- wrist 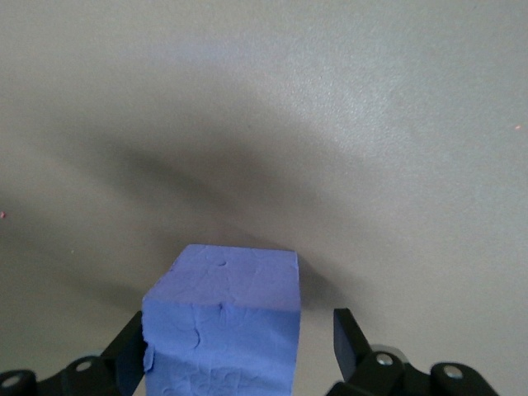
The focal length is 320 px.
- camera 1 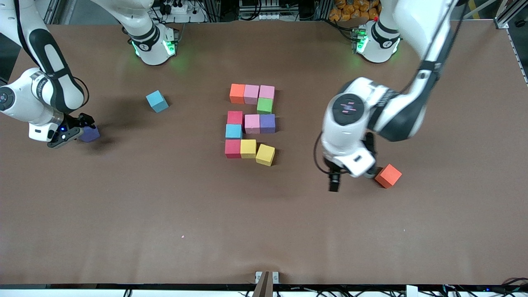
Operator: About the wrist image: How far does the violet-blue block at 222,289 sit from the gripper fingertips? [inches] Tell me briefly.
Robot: About 1.7 inches.
